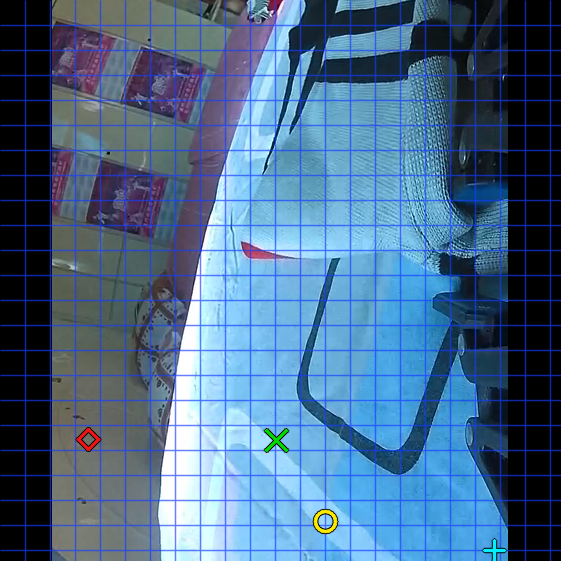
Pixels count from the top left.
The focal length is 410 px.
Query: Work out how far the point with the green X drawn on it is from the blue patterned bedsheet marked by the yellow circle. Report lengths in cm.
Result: 6.7 centimeters
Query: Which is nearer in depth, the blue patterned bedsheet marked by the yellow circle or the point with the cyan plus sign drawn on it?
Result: The point with the cyan plus sign drawn on it
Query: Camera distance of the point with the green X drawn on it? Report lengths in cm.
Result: 24.5 centimeters
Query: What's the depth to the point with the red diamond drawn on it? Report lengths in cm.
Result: 118.0 centimeters
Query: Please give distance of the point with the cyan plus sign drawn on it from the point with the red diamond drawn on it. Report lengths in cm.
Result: 136.4 centimeters
